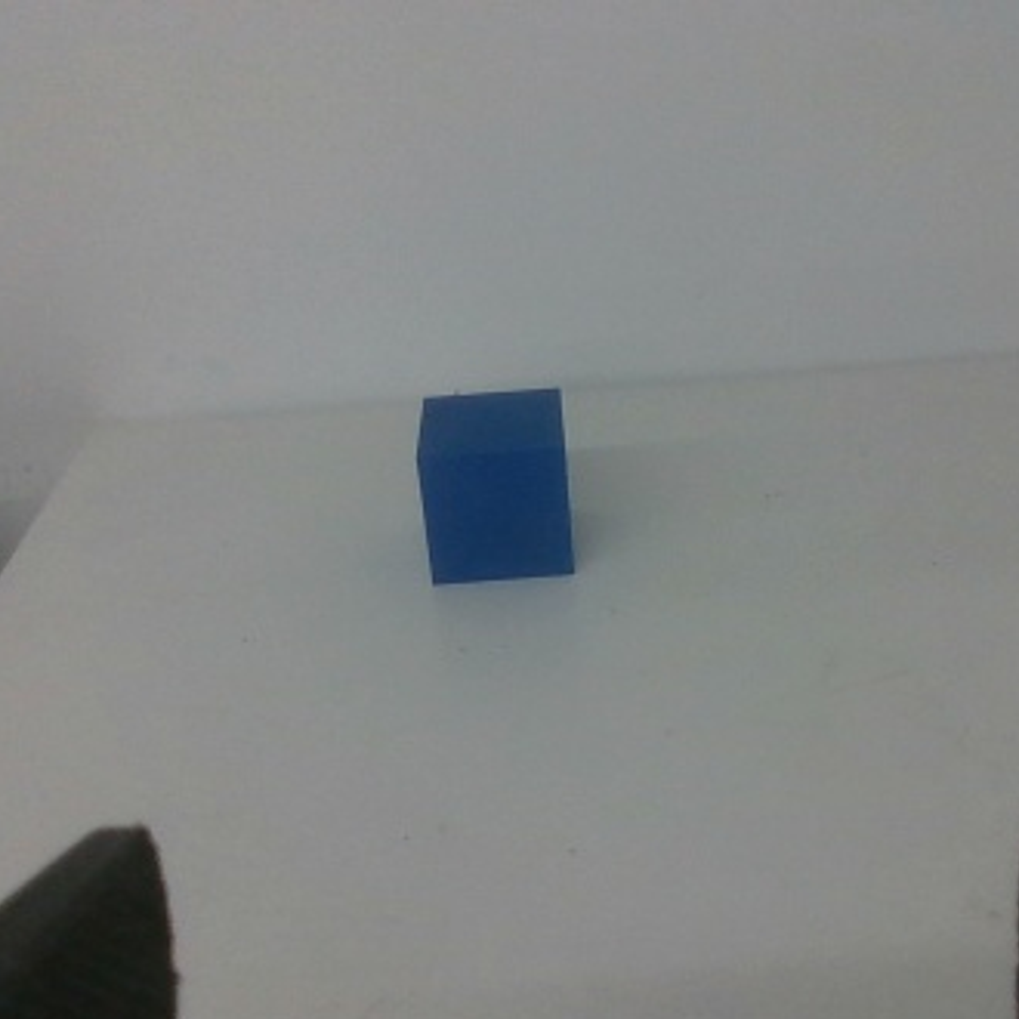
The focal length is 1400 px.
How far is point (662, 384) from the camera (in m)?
0.642
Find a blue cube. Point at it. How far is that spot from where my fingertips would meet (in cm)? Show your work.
Where the fingertips would meet: pixel (607, 920), depth ≈ 11.9 cm
Blue cube: pixel (489, 433), depth ≈ 48.0 cm
Forward = object depth − fingertip depth = 48.0 − 11.9 = 36.1 cm
Right of the fingertips ≈ -2.8 cm
Down from the fingertips ≈ -7.3 cm
Distance = √(forward² + right² + down²) = √(36.1² + (-2.8)² + (-7.3)²) = 36.9 cm
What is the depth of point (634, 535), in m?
0.517
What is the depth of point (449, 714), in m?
0.426
